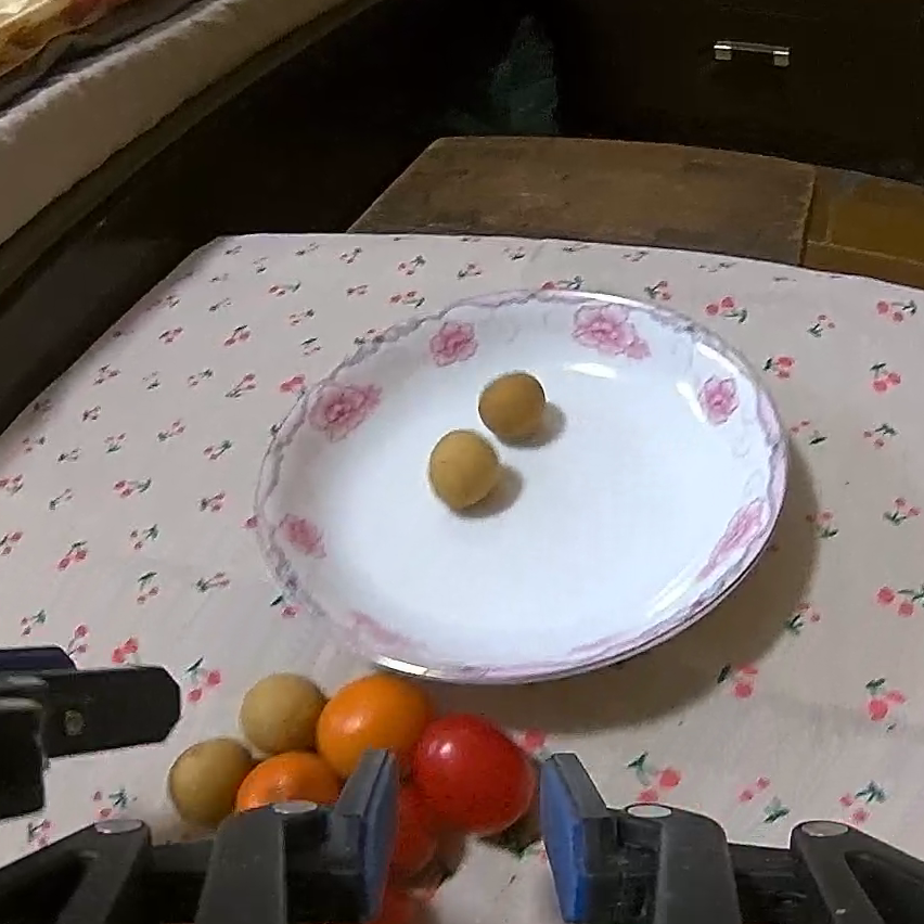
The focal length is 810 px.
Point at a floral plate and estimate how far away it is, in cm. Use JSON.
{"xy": [742, 525], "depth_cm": 25.3}
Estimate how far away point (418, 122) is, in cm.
73.7
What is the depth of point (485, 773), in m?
0.221
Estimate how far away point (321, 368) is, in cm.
38.8
